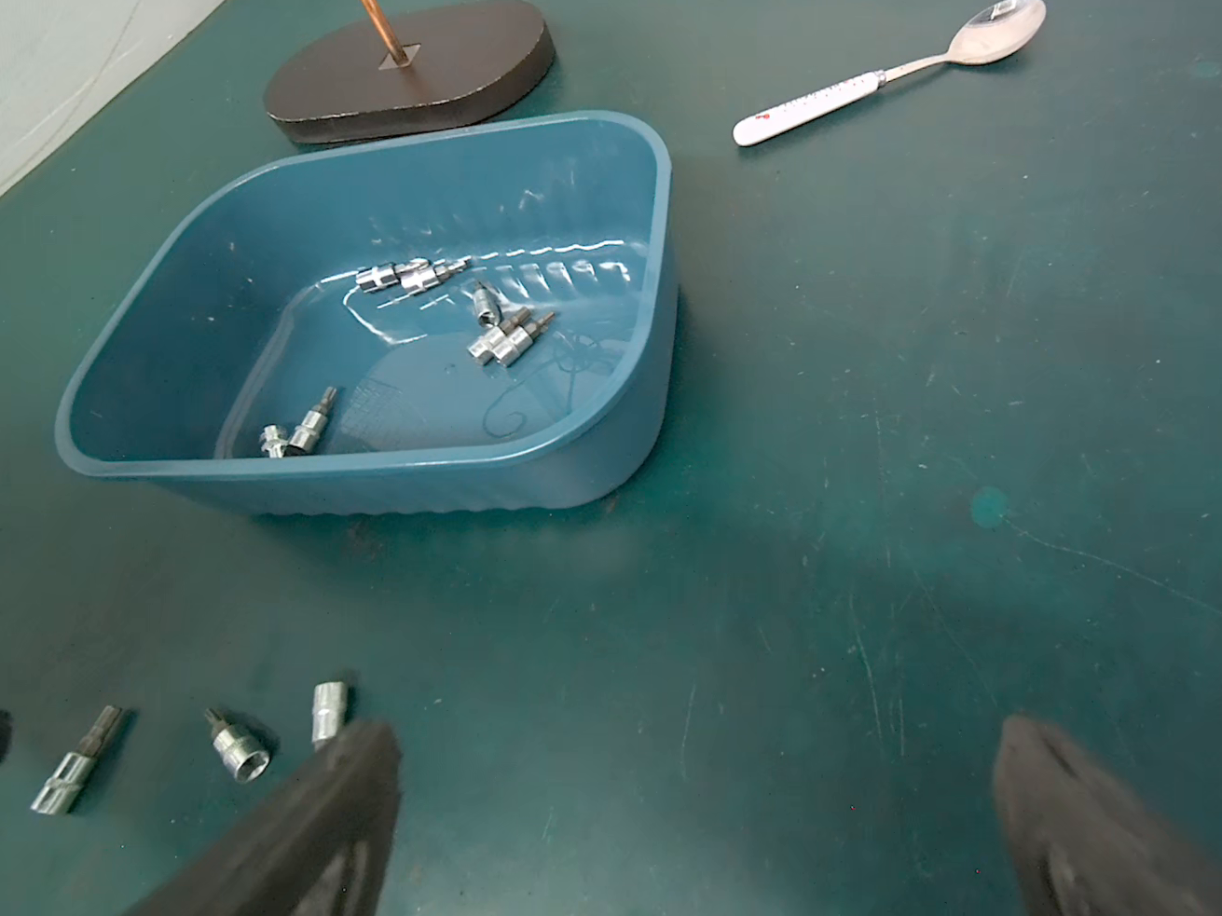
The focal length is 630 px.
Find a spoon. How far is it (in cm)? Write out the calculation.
Position in the image: (1006, 26)
Edge pixels: (751, 145), (1045, 9)
Size in pixels = sqrt((1045 - 751)**2 + (145 - 9)**2) = 324 px
Real size ~ 18.7 cm
Depth = focal length * real size / size in pixels = 630 * 18.7 / 324 = 36.4 cm
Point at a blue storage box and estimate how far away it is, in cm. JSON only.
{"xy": [241, 325], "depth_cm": 32.7}
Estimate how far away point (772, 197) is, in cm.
34.0
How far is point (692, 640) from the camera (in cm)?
22.5
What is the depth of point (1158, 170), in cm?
30.1
